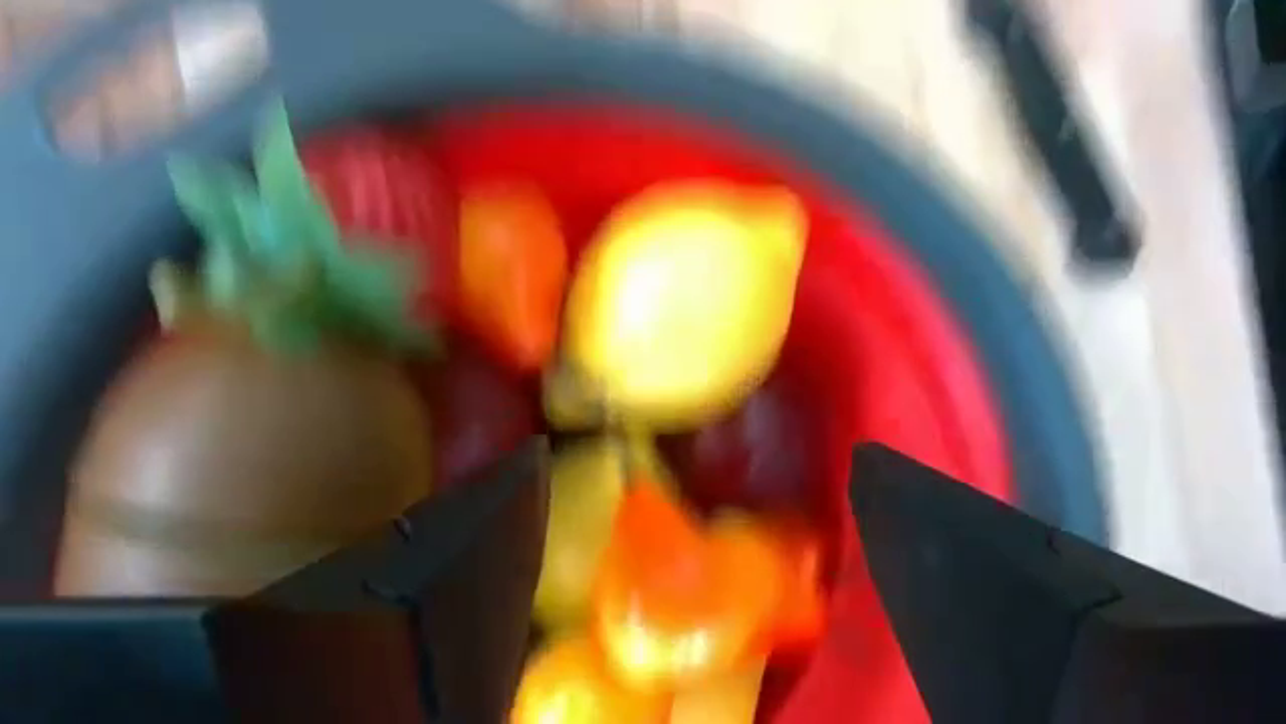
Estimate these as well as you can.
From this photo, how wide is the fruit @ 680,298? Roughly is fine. 44 millimetres.
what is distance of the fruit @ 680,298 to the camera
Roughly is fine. 123 millimetres.
